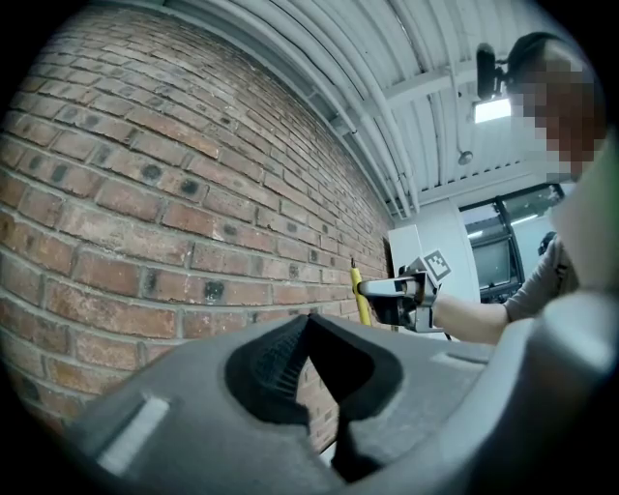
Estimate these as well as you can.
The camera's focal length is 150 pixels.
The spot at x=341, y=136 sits 1.074 m from the camera.
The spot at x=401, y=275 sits 0.275 m from the camera.
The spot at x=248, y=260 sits 0.292 m from the camera.
